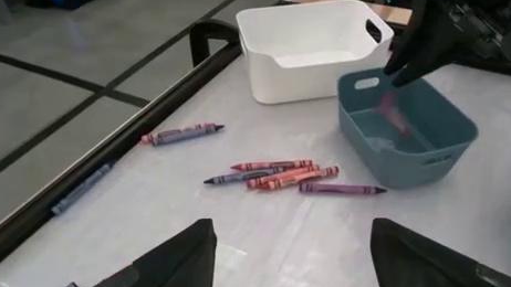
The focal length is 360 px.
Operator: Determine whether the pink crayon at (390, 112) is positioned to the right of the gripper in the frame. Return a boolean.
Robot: True
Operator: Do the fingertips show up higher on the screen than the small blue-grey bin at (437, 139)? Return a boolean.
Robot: False
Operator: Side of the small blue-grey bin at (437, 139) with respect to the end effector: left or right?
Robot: Right
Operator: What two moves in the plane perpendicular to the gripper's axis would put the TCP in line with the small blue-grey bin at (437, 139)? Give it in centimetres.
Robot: Right 19.4 centimeters and down 4.8 centimeters
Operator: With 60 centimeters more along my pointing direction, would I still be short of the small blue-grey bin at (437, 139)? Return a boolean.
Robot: False
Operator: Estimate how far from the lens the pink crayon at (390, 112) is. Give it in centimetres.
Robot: 47.3 centimeters
